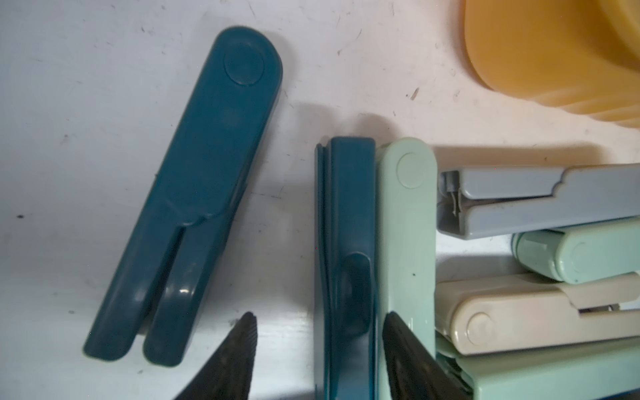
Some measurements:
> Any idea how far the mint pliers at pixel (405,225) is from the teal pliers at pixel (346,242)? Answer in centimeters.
3.3cm.
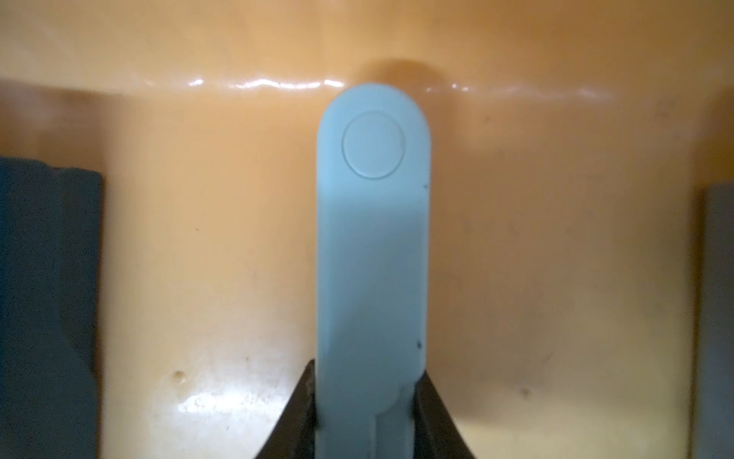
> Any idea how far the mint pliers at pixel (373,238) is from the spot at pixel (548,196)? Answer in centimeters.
6.7cm.
